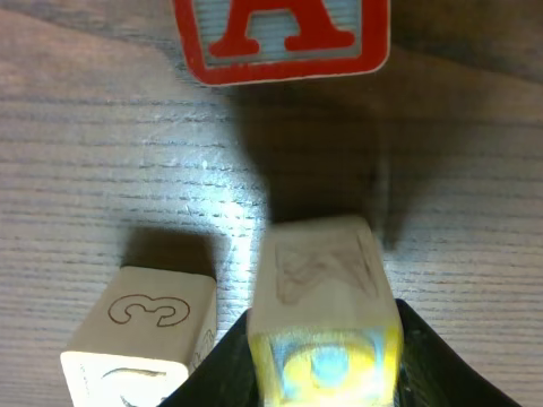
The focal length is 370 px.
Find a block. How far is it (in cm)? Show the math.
Location: (324, 323)
Edge pixels: (250, 311), (397, 311)
Size in pixels = 397 - 250 = 147 px
Actual size ≈ 3.1 cm
Distance = focal length · actual size / size in pixels = 370 · 3.1 / 147 = 7.8 cm
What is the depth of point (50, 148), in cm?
9.1
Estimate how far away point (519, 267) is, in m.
0.109
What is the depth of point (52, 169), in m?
0.094
